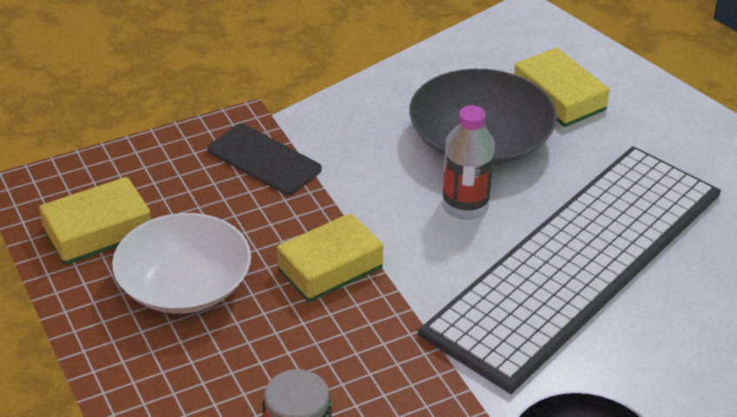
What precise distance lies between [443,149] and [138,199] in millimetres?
378

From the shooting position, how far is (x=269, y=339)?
5.158ft

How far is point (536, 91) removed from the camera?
1852mm

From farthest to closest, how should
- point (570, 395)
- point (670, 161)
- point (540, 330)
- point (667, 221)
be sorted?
point (670, 161)
point (667, 221)
point (540, 330)
point (570, 395)

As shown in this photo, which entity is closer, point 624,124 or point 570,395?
point 570,395

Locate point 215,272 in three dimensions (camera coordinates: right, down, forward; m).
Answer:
(-0.177, 0.074, 1.644)

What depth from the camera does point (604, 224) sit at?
1.70 meters

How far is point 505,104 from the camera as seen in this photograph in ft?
6.15

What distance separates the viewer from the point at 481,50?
199.1 centimetres

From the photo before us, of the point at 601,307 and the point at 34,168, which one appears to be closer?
the point at 601,307

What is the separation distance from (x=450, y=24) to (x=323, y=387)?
75.77 inches

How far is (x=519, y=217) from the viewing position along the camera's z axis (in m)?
1.73

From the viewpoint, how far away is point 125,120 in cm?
292.1

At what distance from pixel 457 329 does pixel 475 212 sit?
205mm

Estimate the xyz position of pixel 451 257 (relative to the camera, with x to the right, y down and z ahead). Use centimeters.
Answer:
(9.8, 5.8, 167.5)

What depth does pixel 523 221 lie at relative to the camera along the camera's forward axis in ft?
5.65

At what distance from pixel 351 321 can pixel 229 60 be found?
5.191 ft
